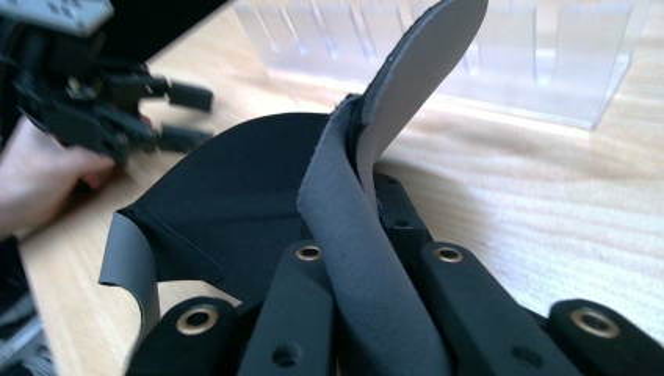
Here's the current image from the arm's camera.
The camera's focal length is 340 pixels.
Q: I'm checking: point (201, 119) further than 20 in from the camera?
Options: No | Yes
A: No
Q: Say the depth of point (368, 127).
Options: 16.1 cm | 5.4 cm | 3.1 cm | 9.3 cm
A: 9.3 cm
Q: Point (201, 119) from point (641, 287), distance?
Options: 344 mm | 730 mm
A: 344 mm
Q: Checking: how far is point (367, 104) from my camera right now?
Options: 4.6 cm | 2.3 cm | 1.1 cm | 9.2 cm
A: 9.2 cm
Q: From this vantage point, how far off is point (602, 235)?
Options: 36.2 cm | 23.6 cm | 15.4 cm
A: 15.4 cm
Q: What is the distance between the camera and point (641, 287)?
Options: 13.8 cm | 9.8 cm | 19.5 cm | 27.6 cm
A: 13.8 cm
